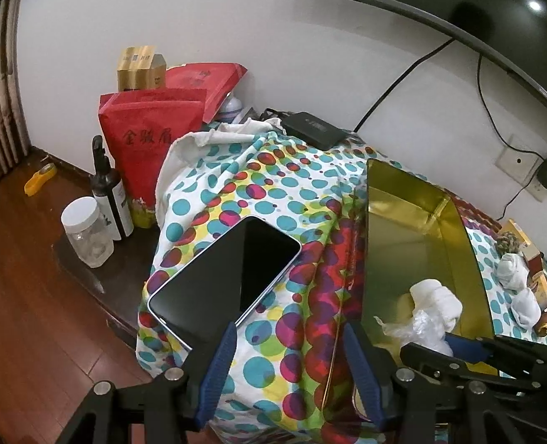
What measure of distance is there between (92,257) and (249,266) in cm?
33.2

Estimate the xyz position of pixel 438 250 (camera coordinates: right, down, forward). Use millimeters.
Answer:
(236, 35, 310)

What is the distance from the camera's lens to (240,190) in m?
0.324

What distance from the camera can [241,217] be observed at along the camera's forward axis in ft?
0.975

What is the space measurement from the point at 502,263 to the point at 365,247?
12.00 inches

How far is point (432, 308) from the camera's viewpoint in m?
0.192

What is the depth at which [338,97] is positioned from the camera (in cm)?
48.6

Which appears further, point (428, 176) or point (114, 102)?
point (428, 176)

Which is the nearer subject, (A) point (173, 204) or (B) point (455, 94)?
(A) point (173, 204)

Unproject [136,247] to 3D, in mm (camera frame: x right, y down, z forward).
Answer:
(-252, 40, 418)

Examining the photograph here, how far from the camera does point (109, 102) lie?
0.307 metres

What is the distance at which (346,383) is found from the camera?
0.473 feet

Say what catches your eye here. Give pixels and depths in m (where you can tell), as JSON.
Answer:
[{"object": "black box", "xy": [314, 129], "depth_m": 0.470}, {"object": "clear jar", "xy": [86, 235]}, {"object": "rolled white sock", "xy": [439, 297], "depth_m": 0.193}, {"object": "dark phone", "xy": [227, 276], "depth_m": 0.224}, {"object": "polka-dot cloth", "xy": [285, 193], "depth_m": 0.341}, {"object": "gold metal tin", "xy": [402, 235], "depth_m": 0.318}]

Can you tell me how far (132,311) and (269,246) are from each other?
25.3 centimetres

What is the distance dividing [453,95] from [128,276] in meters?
0.686

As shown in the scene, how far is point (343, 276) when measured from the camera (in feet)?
0.831

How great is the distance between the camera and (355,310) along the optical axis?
0.179 metres

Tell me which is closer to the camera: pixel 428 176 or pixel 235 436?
pixel 235 436
